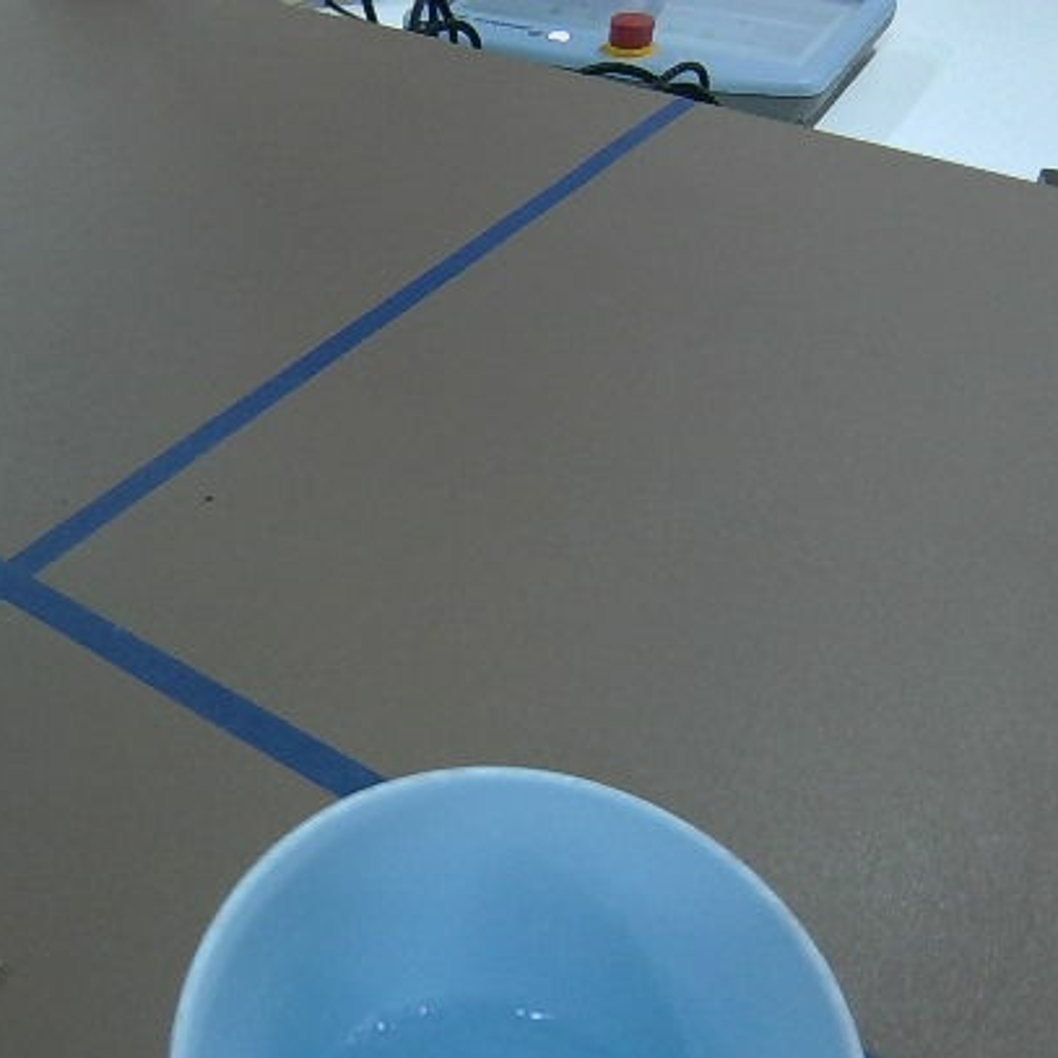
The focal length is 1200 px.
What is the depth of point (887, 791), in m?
0.259
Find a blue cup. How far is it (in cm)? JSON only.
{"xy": [497, 1012], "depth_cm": 19.1}
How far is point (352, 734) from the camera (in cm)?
27.3
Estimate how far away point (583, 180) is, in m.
0.477
